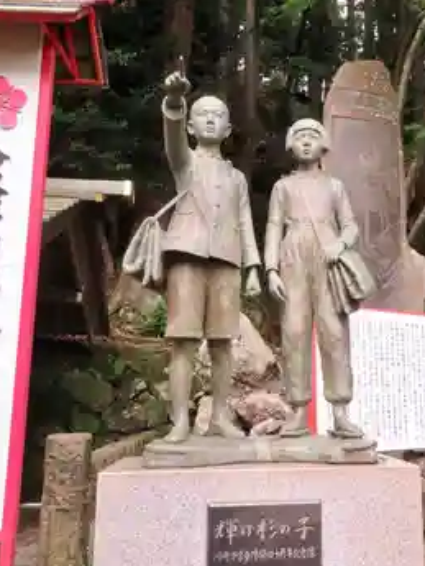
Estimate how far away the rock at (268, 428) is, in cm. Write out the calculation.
Edge pixels: (250, 428), (282, 425)
True size: about 26.9 cm
Size in the image = sqrt((282 - 250)^2 + (428 - 425)^2) = 32 px
Focal length: about 650 px
Depth = focal length * true size / size in the image = 650 * 26.9 / 32 = 546.4 cm
